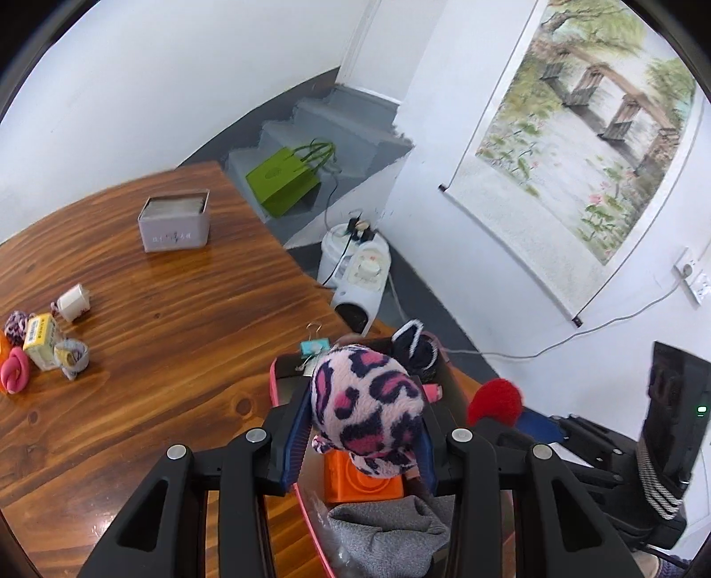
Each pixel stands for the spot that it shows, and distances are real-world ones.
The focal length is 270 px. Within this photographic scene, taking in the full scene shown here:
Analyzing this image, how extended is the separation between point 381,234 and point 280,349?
1310 millimetres

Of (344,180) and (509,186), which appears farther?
(344,180)

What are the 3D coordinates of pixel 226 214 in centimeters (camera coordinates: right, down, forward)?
(-23.8, -17.5, 42.5)

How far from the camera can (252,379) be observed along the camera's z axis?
265 mm

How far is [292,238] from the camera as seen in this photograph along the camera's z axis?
1232mm

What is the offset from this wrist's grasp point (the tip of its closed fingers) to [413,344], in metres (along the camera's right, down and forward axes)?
(0.054, -0.003, 0.138)

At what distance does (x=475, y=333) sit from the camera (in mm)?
1156

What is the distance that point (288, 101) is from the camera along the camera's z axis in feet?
4.553

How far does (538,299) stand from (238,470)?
1.071 metres

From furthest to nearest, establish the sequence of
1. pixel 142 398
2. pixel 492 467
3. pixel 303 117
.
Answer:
1. pixel 303 117
2. pixel 142 398
3. pixel 492 467

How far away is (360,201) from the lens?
1277 mm

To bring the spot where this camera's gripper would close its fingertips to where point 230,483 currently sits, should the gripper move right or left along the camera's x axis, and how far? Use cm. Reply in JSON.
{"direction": "left", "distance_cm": 3.3}

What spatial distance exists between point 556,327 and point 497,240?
0.409 metres

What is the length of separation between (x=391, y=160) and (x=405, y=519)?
133.2 centimetres

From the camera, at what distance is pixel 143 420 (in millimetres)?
193

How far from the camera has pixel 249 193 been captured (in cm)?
116.4

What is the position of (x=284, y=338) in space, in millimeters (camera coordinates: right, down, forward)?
(-88, 29, 309)

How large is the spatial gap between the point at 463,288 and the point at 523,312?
30.3 centimetres

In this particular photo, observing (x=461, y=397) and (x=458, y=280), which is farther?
(x=458, y=280)

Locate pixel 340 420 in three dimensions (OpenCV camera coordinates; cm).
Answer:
(-0.6, 3.6, 8.6)

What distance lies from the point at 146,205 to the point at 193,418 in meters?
0.328

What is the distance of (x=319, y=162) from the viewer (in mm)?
1064

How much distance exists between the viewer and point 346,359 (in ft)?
0.317

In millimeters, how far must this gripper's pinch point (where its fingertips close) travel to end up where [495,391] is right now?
101

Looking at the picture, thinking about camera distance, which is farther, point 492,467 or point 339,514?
point 339,514

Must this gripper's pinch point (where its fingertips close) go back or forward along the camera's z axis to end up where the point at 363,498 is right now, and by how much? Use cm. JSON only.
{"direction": "forward", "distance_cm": 4.2}

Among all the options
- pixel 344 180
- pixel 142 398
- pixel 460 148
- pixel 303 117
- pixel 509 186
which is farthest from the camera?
pixel 303 117
